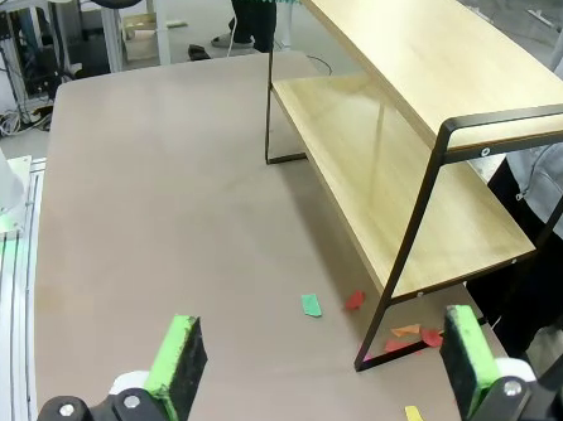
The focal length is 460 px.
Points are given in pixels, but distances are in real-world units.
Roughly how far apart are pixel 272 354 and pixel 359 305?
5.38 inches

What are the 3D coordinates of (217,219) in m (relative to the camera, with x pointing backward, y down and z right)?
(-0.696, 0.015, -0.098)

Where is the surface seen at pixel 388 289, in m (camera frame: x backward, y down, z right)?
(-0.402, 0.072, 0.096)

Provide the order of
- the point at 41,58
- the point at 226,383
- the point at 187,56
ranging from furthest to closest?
the point at 187,56 > the point at 41,58 > the point at 226,383

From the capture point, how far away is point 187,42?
298.7 centimetres

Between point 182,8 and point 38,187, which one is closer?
point 38,187

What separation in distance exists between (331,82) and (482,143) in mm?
423

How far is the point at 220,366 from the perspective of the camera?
1.749ft

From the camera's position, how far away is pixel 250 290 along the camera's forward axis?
0.610 meters

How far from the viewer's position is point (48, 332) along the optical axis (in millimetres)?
544

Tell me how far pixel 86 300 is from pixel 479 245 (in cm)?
50.6

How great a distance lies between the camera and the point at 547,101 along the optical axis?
0.348 metres

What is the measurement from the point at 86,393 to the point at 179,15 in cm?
329.5

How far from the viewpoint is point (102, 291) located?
1.952 feet

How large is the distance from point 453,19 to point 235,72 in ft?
2.041

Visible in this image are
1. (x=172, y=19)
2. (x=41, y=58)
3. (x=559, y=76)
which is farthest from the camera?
(x=172, y=19)

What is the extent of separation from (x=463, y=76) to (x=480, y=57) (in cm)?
5.6

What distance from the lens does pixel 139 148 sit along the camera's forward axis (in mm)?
806

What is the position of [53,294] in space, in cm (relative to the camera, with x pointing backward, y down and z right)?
(-58.4, 12.2, -32.2)

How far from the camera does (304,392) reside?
0.512 metres

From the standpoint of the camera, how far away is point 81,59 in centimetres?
230.3

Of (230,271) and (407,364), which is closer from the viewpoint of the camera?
(407,364)

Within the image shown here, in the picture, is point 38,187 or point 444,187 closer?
point 444,187
